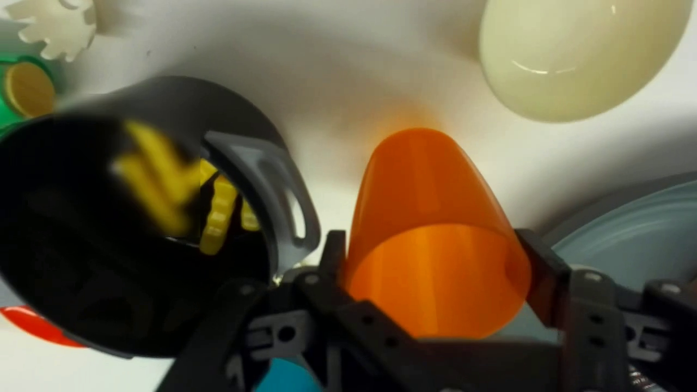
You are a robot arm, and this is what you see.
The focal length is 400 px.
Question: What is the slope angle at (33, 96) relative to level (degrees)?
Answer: 87

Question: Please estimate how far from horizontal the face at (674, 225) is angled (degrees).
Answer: 0

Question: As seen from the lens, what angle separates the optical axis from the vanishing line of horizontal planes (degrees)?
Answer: 62

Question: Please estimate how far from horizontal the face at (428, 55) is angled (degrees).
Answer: 0

